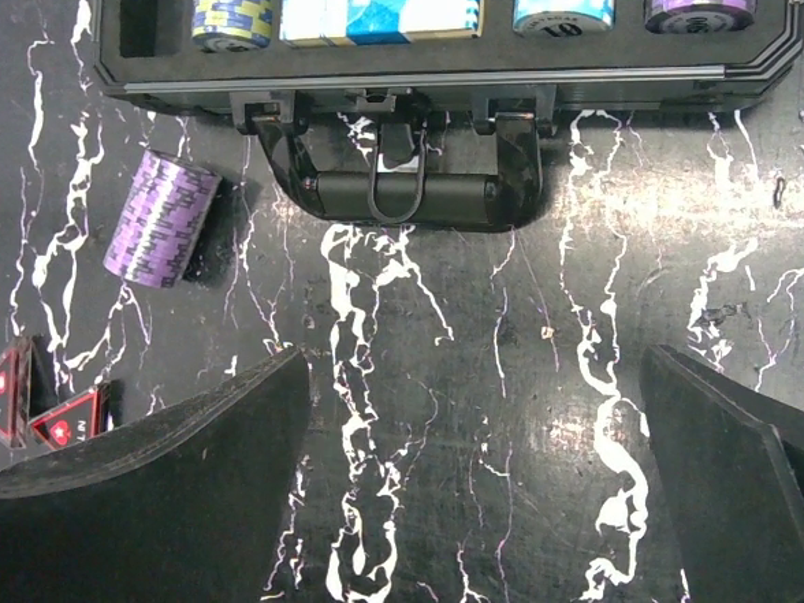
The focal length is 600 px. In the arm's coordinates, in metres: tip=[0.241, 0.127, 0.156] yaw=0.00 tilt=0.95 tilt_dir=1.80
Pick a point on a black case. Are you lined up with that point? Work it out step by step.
Black case: pixel (509, 77)
Where the gripper would land if lowered straight down: (567, 332)
Offset right in the picture ≈ -0.014 m
Offset up in the picture ≈ 0.105 m
Picture right, in the arm's axes = (cos(yaw), sin(yaw)) = (cos(0.00), sin(0.00)) = (1.000, 0.000)
Picture up, in the arm's axes = (-sin(yaw), cos(yaw)) = (0.000, 1.000)
Move = offset right × picture right + offset up × picture up = -0.014 × (1.000, 0.000) + 0.105 × (0.000, 1.000) = (-0.014, 0.105) m
Goal = tip + move = (0.241, 0.127) + (-0.014, 0.105) = (0.227, 0.232) m
Length of the move = √((-0.014)² + 0.105²) = 0.106 m
Lined up (within 0.02 m)? 0.106 ≥ 0.02, so no
